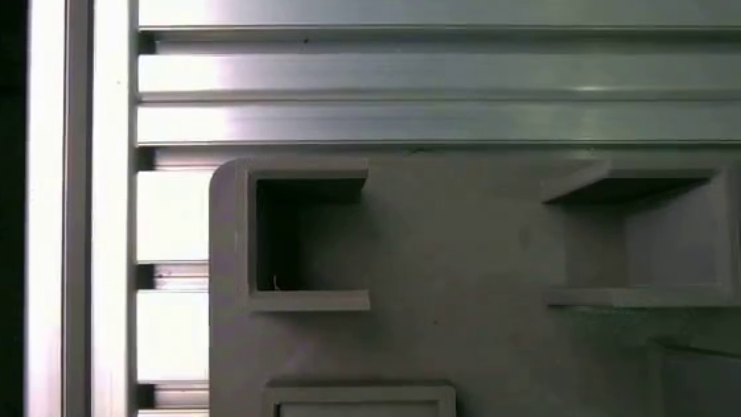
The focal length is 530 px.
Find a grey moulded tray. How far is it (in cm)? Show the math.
Position in the image: (649, 228)
Edge pixels: (641, 162), (641, 306)
Size in the image = 306 - 162 = 144 px
True size ≈ 3.8 cm
Depth = focal length · true size / size in the image = 530 · 3.8 / 144 = 14.0 cm
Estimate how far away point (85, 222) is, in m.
0.179
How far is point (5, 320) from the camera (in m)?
1.020
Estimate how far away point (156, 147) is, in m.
0.179
